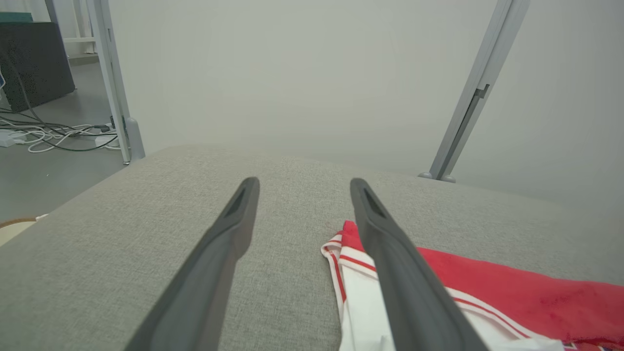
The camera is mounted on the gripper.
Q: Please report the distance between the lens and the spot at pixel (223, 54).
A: About 663 millimetres.
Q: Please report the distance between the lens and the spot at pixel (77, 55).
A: About 2337 millimetres.
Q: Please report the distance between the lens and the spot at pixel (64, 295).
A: About 171 millimetres.
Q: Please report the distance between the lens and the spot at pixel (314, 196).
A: About 316 millimetres.
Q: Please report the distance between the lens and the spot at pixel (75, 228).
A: About 233 millimetres.
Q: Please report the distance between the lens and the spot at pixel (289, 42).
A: About 617 millimetres.
